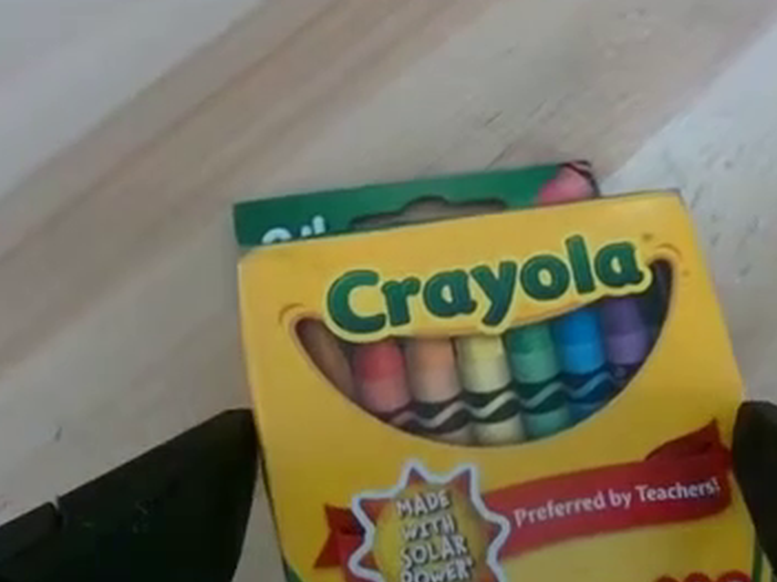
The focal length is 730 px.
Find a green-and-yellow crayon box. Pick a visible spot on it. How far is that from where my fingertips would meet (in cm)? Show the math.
Where the fingertips would meet: pixel (516, 449), depth ≈ 10.9 cm
Green-and-yellow crayon box: pixel (490, 361), depth ≈ 10.4 cm
Ahead = object depth - fingertip depth = 10.4 - 10.9 = -0.5 cm
Right of the fingertips ≈ -0.4 cm
Down from the fingertips ≈ -1.3 cm
Total distance = sqrt(ahead^2 + right^2 + down^2) = sqrt((-0.5)^2 + (-0.4)^2 + (-1.3)^2) = 1.4 cm
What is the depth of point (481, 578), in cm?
9.6
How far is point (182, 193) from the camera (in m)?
0.126
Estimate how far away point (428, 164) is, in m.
0.132
